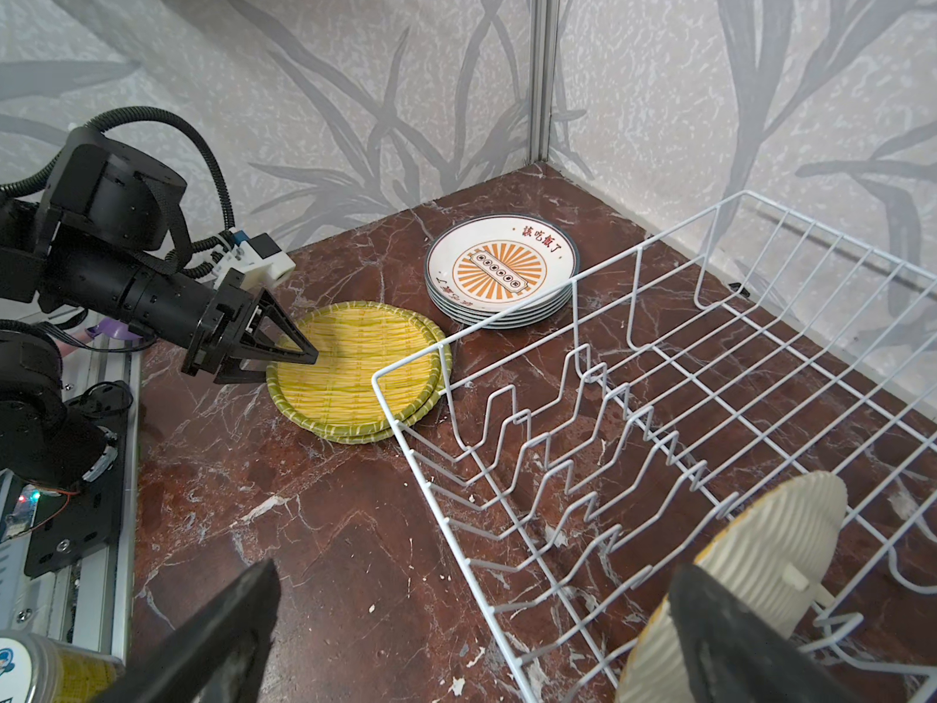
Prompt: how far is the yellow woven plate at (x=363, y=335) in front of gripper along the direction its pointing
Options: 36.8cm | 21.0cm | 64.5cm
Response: 36.8cm

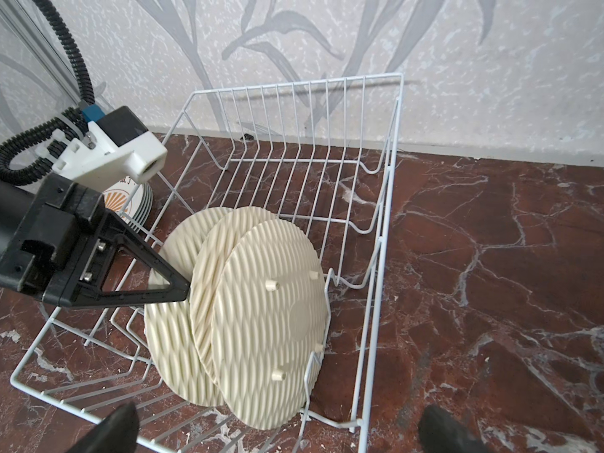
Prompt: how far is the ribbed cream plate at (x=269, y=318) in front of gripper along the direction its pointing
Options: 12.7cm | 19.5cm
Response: 12.7cm

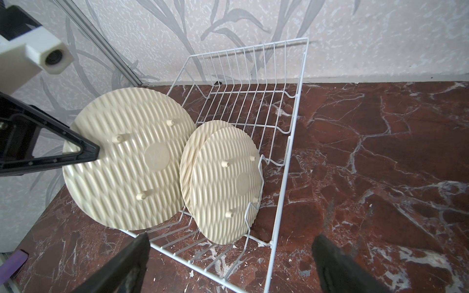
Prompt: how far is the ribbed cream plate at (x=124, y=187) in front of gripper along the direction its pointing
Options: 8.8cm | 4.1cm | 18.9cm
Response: 8.8cm

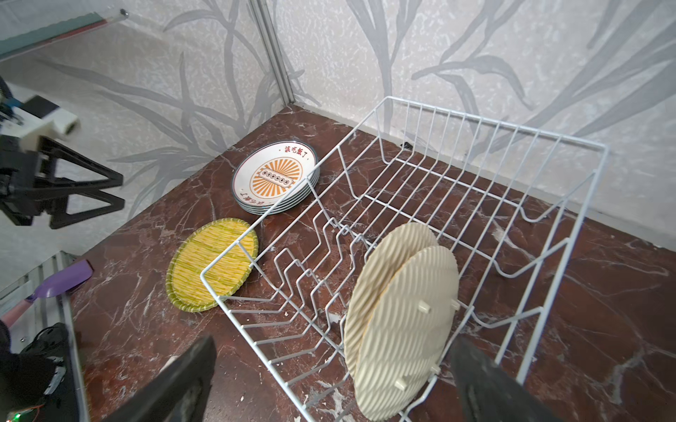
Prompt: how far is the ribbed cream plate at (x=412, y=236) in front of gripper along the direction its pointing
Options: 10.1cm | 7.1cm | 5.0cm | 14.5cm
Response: 14.5cm

